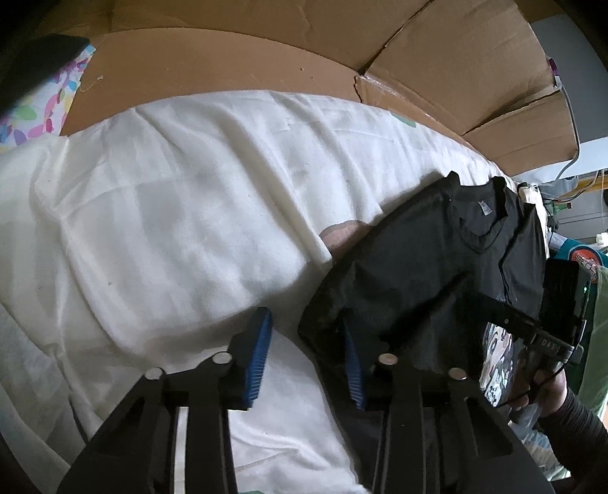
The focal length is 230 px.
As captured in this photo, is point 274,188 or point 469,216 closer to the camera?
point 274,188

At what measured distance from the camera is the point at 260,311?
10.7cm

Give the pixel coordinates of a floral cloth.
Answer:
(45,110)

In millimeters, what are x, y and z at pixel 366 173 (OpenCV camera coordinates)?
(43, -55, 148)

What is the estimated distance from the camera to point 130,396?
0.170 feet

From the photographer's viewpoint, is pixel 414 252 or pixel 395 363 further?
pixel 414 252

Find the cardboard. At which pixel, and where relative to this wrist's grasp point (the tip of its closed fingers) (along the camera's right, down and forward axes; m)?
(235, 65), offset (-0.054, -0.187, 0.006)

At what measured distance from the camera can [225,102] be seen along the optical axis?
11.2cm

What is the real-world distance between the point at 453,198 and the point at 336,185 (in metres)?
0.133

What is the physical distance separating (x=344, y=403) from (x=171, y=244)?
0.425ft

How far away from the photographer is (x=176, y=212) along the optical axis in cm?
9.7

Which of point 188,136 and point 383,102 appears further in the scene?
point 383,102

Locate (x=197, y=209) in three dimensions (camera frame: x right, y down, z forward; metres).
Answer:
(-0.049, -0.021, 0.100)

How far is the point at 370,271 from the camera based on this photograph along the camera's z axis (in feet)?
0.436

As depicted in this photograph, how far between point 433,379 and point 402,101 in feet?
0.918

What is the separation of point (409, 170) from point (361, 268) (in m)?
0.106

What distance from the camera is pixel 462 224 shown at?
18.6 cm

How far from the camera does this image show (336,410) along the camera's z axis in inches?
4.70

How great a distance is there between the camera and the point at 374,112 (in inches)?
6.56

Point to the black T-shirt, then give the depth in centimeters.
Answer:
(429, 281), 16.5 centimeters
